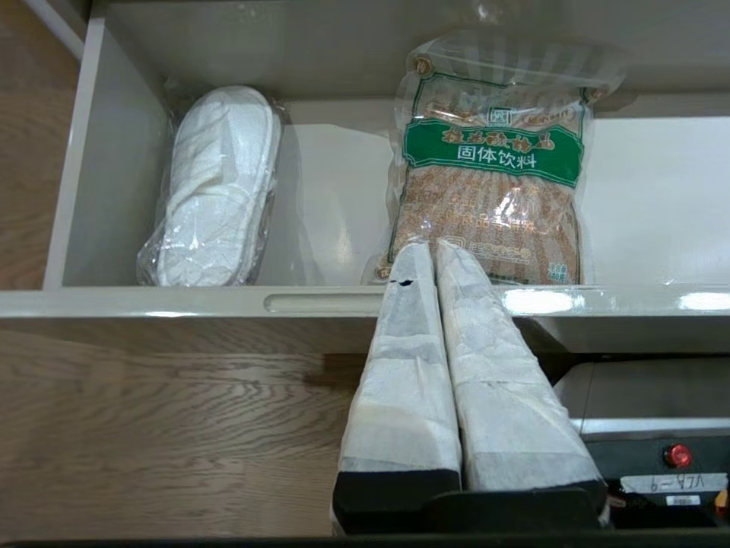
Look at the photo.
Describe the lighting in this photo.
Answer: The lighting is fairly dim and uneven, with bright reflections on the glossy surfaces.
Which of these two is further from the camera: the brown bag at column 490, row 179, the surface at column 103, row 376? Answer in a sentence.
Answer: The surface at column 103, row 376, it's more distant.
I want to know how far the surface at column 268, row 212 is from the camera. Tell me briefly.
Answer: 0.551m or so.
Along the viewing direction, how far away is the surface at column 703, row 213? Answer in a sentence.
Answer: That's 0.539m.
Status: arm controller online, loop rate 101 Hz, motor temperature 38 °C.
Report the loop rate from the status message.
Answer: 101 Hz
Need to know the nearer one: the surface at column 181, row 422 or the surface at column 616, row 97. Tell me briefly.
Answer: the surface at column 616, row 97
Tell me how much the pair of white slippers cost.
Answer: Can't tell from the photo.
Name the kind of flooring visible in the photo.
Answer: Wood-grain flooring.
